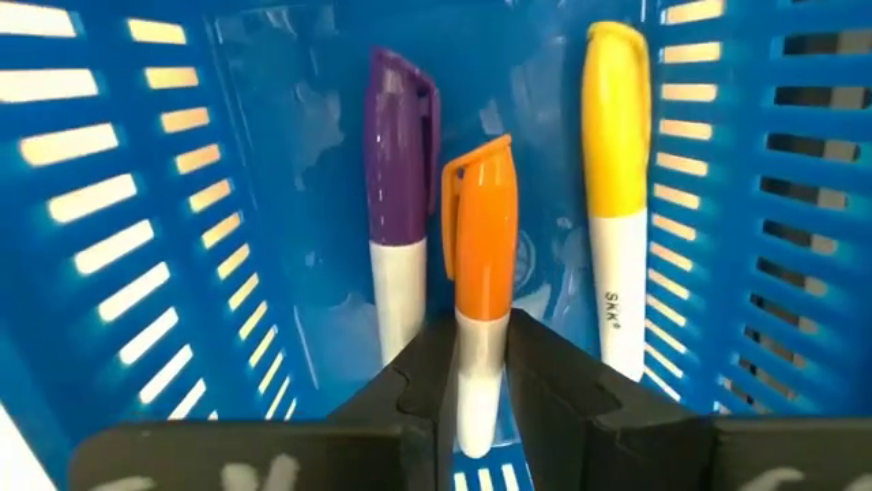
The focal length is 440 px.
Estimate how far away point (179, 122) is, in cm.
7.6
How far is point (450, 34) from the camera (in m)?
0.089
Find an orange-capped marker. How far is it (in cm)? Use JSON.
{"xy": [480, 259], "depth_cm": 8.8}
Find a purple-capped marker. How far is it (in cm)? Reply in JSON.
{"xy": [397, 205], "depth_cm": 9.0}
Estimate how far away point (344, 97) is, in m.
0.092
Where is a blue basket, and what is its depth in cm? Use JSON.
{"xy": [162, 205], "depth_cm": 7.0}
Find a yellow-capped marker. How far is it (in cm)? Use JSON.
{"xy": [615, 177], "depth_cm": 9.3}
